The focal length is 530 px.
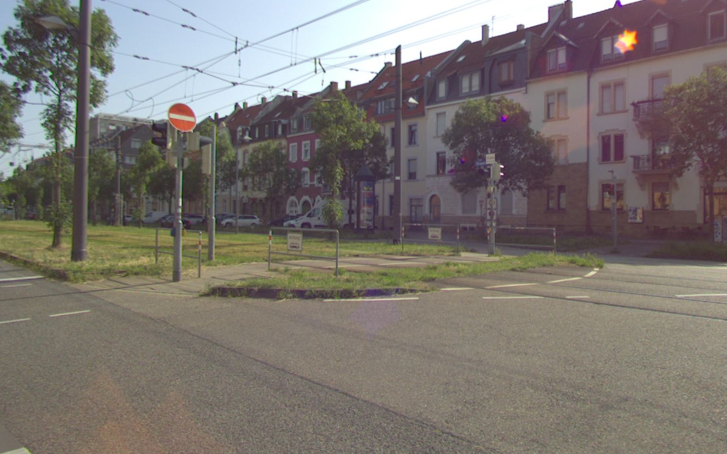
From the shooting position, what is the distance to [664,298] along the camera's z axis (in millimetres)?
7993

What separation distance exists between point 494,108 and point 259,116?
51.0 meters

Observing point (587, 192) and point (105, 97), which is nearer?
point (105, 97)

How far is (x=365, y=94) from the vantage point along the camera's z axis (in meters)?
59.2

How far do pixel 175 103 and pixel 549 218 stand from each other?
3322cm

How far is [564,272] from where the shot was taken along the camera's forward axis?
11.9 m

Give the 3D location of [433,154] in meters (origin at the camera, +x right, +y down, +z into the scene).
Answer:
(6.52, -6.49, 48.38)

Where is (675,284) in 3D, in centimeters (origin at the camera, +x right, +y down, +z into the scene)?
(592, 107, 970)

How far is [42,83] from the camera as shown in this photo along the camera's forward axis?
18161mm

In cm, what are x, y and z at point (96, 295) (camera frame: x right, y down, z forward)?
(-457, 113, 972)

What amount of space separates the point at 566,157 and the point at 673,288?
101 ft

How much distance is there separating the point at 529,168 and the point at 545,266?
18.8 metres

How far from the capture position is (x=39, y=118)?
18.2 m

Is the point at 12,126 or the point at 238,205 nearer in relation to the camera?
the point at 12,126

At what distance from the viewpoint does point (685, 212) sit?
104 ft

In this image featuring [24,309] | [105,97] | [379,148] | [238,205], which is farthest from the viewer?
[238,205]

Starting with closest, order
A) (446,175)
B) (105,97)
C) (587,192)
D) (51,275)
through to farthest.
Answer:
(51,275) < (105,97) < (587,192) < (446,175)

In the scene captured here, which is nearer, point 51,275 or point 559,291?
point 559,291

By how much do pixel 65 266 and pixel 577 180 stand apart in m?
33.2

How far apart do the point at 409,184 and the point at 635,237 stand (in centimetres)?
2201

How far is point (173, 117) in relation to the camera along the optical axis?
1110 centimetres

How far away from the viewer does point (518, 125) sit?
29.8 m

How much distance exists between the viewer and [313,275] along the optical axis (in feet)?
36.4
